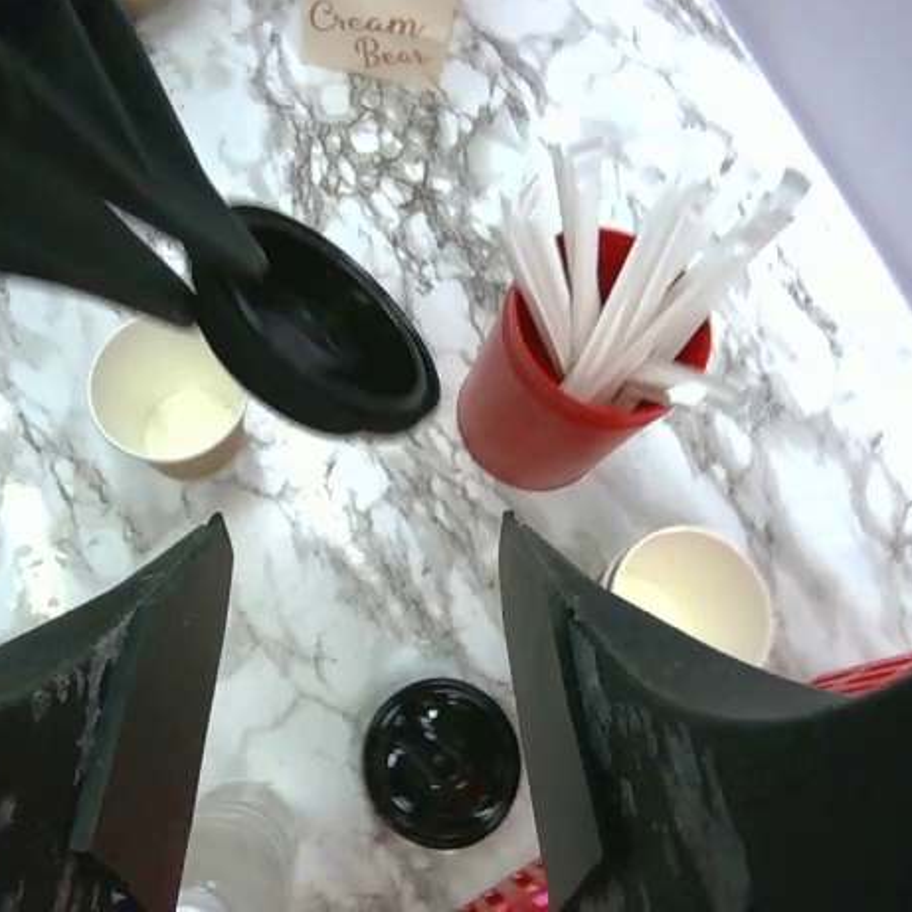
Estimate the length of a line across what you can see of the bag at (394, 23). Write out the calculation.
Real span ≈ 11.0 cm
Edge pixels: (304, 21), (452, 25)
Apparent span = √((452 − 304)² + (25 − 21)²) = 148 px
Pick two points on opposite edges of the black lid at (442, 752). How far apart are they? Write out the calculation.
Real span ≈ 8.8 cm
Edge pixels: (442, 679), (442, 847)
Apparent span = 847 − 679 = 168 px
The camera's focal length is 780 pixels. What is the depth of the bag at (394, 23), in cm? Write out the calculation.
Depth = focal length × real span ÷ apparent span = 780 × 11.0 ÷ 148 = 58.0 cm
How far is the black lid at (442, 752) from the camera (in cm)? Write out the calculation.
Depth = focal length × real span ÷ apparent span = 780 × 8.8 ÷ 168 = 40.9 cm
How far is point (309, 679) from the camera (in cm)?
47.0
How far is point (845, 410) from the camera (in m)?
0.564
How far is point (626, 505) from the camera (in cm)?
52.5
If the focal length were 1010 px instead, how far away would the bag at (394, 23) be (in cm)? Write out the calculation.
Depth = focal length × real span ÷ apparent span = 1010 × 11.0 ÷ 148 = 75.1 cm
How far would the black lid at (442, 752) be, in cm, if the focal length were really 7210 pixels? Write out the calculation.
Depth = focal length × real span ÷ apparent span = 7210 × 8.8 ÷ 168 = 377.7 cm
